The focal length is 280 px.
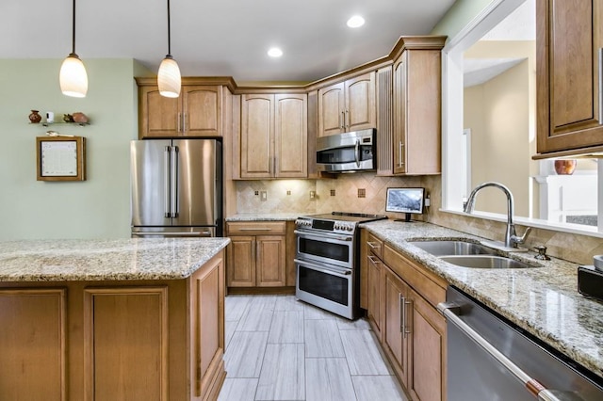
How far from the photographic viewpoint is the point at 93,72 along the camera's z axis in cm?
323

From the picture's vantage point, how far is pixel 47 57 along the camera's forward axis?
10.6 feet

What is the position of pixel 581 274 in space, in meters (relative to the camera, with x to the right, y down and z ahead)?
(0.87, 0.23, 0.88)

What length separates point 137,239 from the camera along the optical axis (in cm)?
191

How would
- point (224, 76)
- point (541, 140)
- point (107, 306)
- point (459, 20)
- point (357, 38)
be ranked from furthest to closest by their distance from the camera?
point (224, 76) > point (357, 38) > point (459, 20) > point (107, 306) > point (541, 140)

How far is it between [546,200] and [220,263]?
343cm

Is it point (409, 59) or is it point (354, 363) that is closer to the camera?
point (354, 363)

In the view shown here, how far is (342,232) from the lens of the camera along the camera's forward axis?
274cm

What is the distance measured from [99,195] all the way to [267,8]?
2703mm

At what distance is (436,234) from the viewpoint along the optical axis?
2.01 meters

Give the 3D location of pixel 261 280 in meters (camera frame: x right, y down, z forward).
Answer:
(-0.47, 0.93, 3.32)

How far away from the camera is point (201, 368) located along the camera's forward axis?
1422 mm

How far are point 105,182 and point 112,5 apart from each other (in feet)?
5.92

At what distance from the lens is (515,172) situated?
11.5 ft

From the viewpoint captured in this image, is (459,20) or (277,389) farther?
(459,20)

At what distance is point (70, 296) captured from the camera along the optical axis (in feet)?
4.20

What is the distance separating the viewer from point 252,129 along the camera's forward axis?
353 centimetres

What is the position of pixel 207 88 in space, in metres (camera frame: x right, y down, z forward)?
(-1.09, -1.30, 3.30)

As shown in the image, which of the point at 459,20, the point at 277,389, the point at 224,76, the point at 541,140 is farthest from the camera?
the point at 224,76

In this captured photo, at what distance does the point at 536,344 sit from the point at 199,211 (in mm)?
2964

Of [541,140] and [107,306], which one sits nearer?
[541,140]

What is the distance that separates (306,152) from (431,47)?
5.44 ft

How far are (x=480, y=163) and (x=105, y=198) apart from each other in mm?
4865
